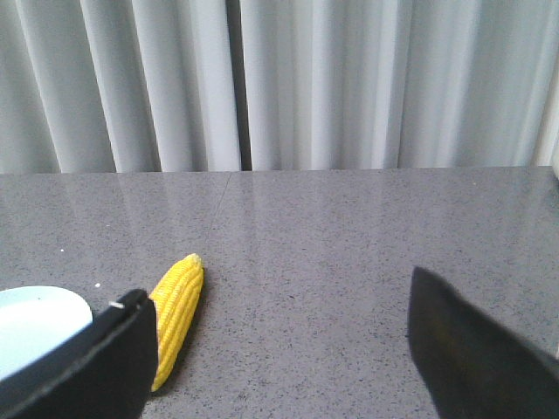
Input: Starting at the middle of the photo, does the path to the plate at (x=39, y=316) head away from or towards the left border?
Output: towards
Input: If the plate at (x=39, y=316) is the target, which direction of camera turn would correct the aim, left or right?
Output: left
